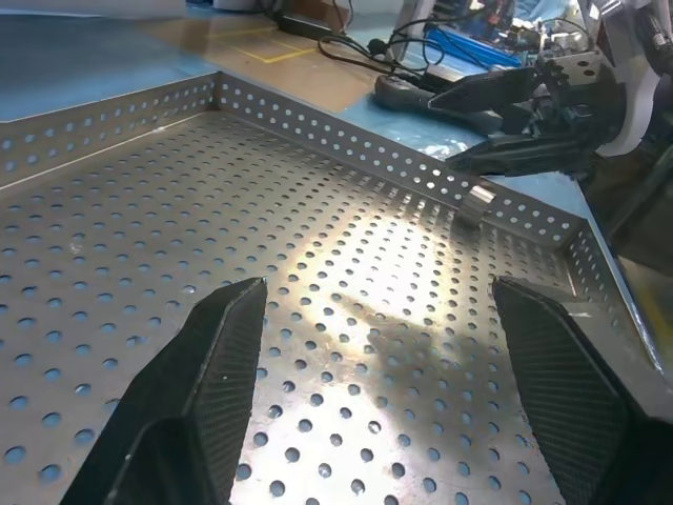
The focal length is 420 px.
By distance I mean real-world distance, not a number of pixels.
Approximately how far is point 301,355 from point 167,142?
0.230 metres

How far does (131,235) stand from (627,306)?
12.53 inches

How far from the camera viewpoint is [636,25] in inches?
8.48

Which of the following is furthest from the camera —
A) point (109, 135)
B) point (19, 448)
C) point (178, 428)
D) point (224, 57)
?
point (224, 57)

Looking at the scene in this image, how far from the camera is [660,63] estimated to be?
20.7cm

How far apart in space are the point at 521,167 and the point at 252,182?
201mm

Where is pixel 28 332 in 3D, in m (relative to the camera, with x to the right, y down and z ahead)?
(-0.134, 0.032, 0.175)

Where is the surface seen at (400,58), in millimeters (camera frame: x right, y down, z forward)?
(130, -416, 838)

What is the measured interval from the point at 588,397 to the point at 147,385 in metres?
0.072

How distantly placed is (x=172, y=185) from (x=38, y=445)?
192 millimetres

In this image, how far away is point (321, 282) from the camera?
260mm

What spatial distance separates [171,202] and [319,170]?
0.489 feet

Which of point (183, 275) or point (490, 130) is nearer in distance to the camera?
point (183, 275)

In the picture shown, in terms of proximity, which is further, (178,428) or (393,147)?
(393,147)

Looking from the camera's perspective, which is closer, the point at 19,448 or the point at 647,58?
the point at 19,448

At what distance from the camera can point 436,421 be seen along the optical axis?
201 millimetres

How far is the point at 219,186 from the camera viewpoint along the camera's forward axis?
0.310m

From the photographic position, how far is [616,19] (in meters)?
0.221

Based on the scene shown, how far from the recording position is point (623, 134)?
257mm

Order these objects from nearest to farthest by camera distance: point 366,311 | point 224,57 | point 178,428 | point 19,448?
point 178,428 < point 19,448 < point 366,311 < point 224,57

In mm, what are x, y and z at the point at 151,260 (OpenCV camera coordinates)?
(-105, 1, 230)

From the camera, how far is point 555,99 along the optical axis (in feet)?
0.860

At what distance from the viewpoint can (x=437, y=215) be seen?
382 mm
